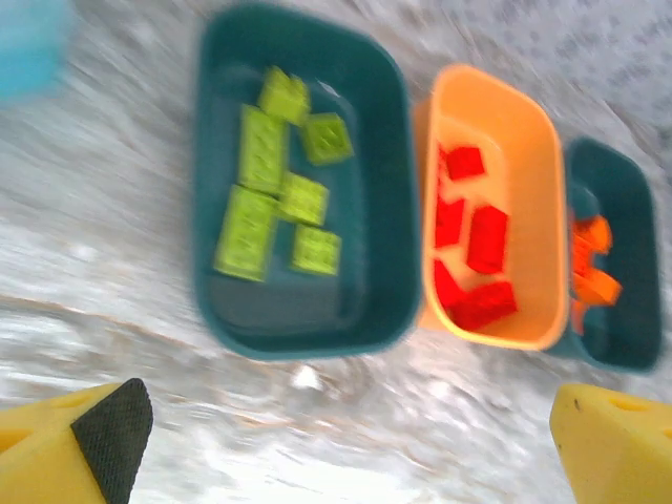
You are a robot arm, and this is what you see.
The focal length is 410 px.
Query: teleop check: sideways distance from claw to the teal tub located at (306, 336)? Give it in cm.
Result: 3.1 centimetres left
Query: what's the forward distance to the teal tub located at (306, 336) from the fingertips along the gripper's pointing direction
Give it in cm.
Result: approximately 19.1 centimetres
